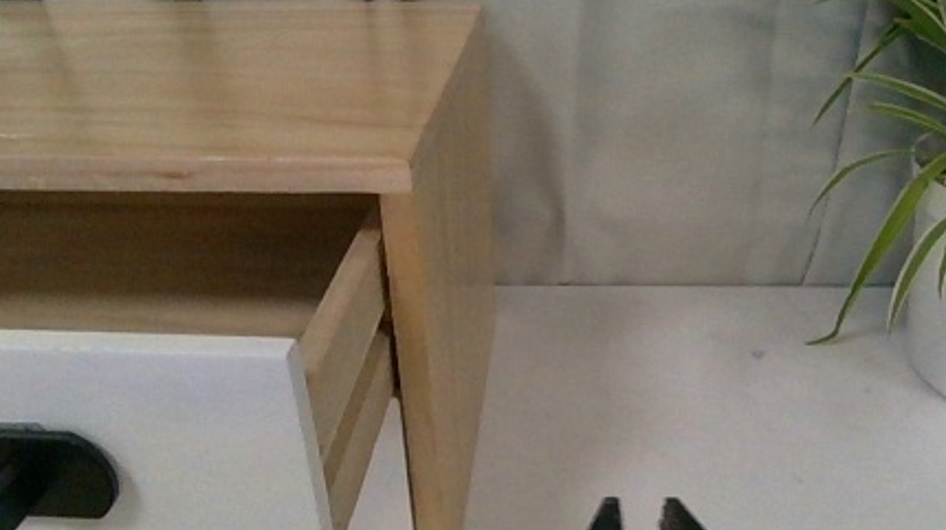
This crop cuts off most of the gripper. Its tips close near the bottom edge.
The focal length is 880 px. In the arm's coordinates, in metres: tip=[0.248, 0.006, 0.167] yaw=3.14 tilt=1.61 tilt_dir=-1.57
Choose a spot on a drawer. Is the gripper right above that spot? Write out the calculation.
Drawer: at (108, 440)
Spot straight below the gripper: below the image
Gap right in the image ≈ -0.122 m
Gap up in the image ≈ 0.105 m
Image right, in the arm's axes = (cos(yaw), sin(yaw)) = (cos(3.14), sin(3.14)) = (-1.000, 0.002)
Image up, in the arm's axes = (-sin(yaw), cos(yaw)) = (-0.002, -1.000)
Move = gap right × image right + gap up × image up = -0.122 × (-1.000, 0.002) + 0.105 × (-0.002, -1.000) = (0.122, -0.105) m
Goal = tip + move = (0.248, 0.006) + (0.122, -0.105) = (0.370, -0.099) m
Length of the move = √(0.122² + (-0.105)²) = 0.161 m
Lined up (within 0.02 m)? 0.161 ≥ 0.02, so no
